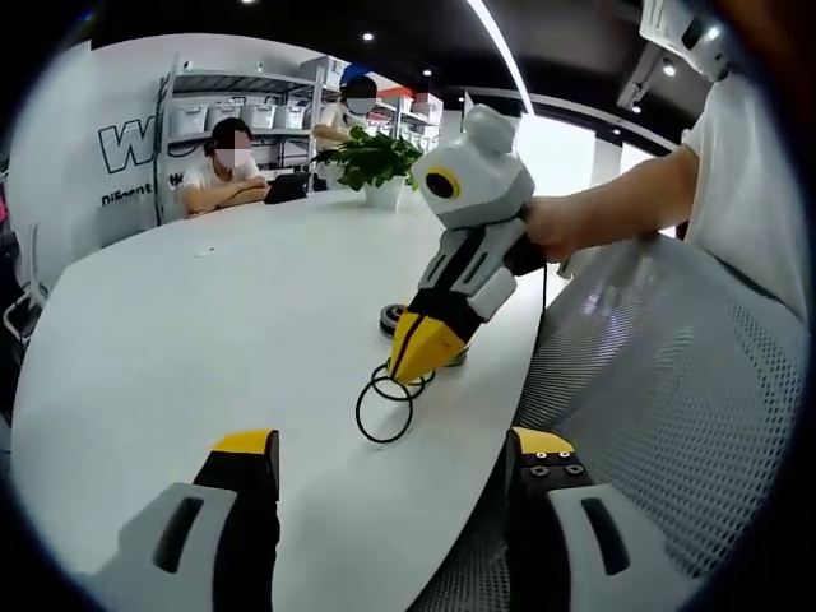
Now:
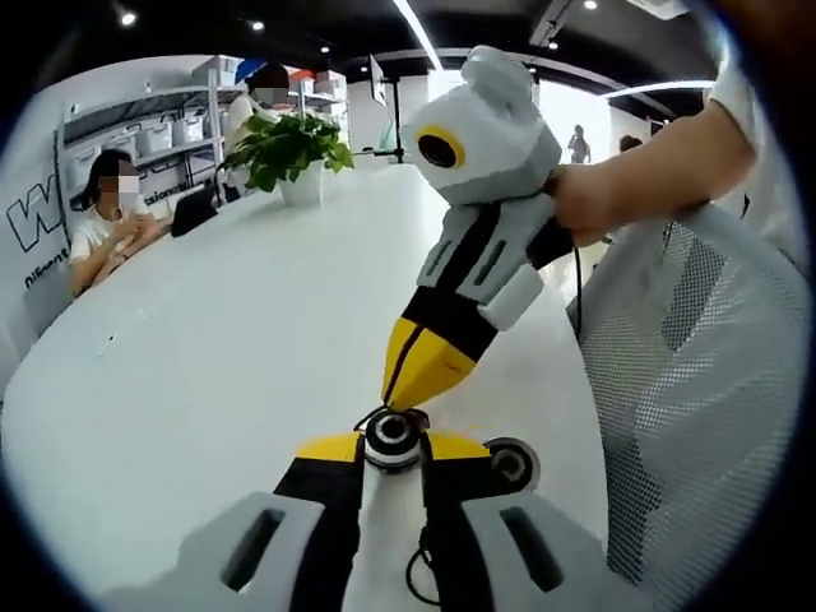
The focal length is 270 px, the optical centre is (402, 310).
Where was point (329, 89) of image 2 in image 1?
[425, 112]
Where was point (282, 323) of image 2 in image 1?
[348, 269]
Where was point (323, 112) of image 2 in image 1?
[416, 132]
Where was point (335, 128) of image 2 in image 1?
[420, 153]
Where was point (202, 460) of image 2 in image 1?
[273, 313]
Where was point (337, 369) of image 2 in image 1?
[375, 295]
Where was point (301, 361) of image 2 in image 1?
[355, 287]
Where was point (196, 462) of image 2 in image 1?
[269, 313]
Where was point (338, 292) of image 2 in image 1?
[390, 264]
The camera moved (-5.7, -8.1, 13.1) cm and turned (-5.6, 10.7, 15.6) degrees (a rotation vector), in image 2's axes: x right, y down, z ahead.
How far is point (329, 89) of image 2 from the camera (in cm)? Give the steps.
In image 1: (425, 112)
Lens distortion: too large to triangulate
Estimated depth ~ 302.3 cm
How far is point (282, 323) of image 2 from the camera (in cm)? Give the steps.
In image 1: (348, 269)
Lens distortion: too large to triangulate
Estimated depth ~ 25.9 cm
